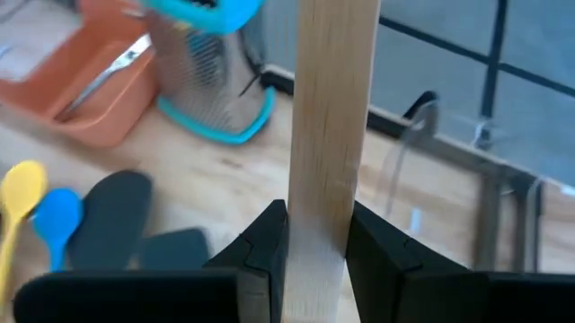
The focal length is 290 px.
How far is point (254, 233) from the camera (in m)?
0.08
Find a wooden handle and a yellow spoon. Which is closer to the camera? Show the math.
Wooden handle: at (338, 21), depth ≈ 7.6 cm
Yellow spoon: at (24, 182), depth ≈ 33.9 cm
Depths: 7.6 < 33.9
Closer to the camera: wooden handle
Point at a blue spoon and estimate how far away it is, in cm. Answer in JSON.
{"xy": [57, 220], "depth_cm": 34.0}
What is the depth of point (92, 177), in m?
0.39
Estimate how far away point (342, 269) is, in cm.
9.9
